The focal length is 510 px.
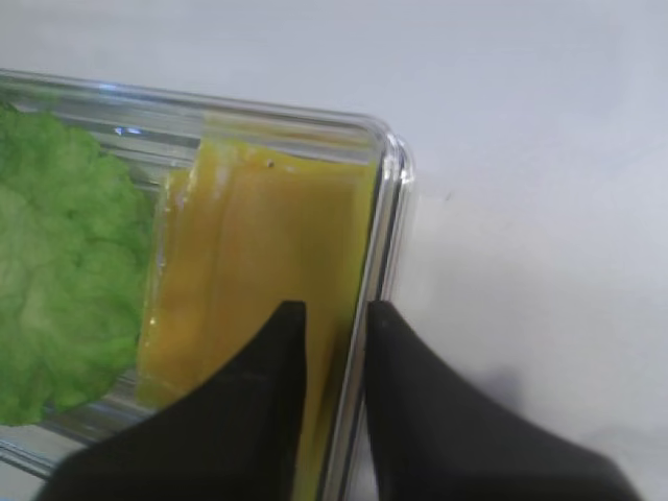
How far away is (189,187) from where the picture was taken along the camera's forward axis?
0.17 m

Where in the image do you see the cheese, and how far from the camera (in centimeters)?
[261, 239], 15.7 centimeters

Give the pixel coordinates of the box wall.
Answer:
[385,208]

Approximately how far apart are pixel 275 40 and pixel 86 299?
122mm

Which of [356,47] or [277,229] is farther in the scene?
[356,47]

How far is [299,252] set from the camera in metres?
0.15

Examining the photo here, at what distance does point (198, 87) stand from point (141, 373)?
0.11 m

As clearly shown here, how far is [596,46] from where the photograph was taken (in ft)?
0.54

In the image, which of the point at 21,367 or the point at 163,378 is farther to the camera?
the point at 21,367

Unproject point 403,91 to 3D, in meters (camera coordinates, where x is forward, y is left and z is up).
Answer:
(0.184, -0.024, 0.052)

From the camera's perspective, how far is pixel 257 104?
0.20 meters

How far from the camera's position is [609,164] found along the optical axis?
16.5cm

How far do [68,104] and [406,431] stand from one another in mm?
191

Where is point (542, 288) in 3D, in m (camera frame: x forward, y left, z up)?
(0.171, -0.069, -0.018)

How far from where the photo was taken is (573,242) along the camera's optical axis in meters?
0.17

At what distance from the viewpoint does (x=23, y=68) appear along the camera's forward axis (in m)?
0.23

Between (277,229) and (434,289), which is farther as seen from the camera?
(434,289)

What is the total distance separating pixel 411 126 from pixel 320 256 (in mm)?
65

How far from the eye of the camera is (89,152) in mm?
188
